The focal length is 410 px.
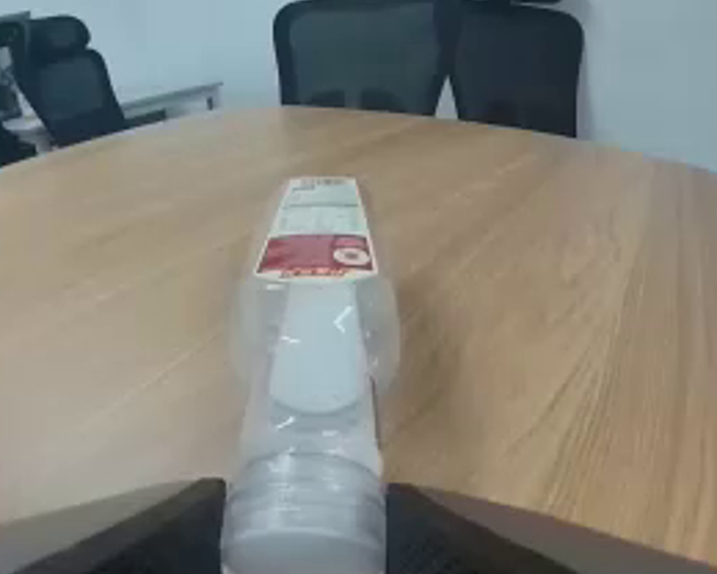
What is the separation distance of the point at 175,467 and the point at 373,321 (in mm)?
105

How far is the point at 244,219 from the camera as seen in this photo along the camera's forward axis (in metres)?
0.362

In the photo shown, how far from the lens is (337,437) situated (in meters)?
0.104

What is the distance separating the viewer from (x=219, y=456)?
0.159 m

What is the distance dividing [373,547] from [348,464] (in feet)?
0.071

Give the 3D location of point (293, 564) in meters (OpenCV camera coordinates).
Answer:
(-0.015, 0.069, 0.091)

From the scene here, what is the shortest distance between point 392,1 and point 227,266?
920 mm

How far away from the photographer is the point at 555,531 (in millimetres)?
69

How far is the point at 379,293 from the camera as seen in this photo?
0.135 meters

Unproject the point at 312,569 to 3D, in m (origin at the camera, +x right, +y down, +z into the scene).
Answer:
(-0.010, 0.071, 0.092)

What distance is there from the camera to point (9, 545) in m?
0.048

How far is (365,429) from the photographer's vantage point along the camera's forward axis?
4.24 inches

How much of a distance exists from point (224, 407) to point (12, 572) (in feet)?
0.468

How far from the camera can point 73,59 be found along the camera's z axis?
109.2 cm

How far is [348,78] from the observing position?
994mm

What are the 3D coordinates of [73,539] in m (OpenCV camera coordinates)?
(-0.049, 0.044, 0.055)
